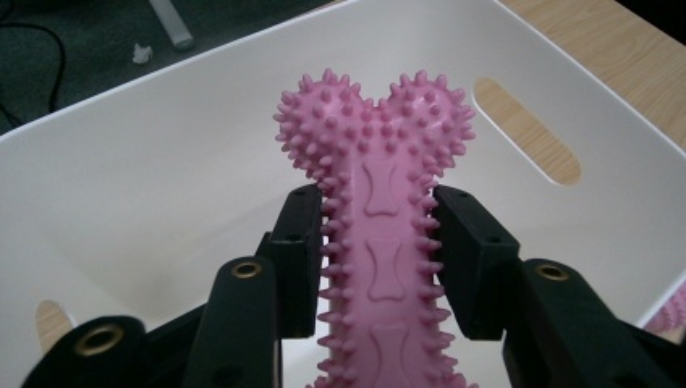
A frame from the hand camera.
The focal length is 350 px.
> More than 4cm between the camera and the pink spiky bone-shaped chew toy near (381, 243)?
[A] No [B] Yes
B
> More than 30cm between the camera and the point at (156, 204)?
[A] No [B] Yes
A
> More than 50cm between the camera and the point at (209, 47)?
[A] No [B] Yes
B
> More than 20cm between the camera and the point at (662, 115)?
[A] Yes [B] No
A
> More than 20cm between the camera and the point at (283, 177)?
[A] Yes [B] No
A
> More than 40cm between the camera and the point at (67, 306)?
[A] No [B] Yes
A
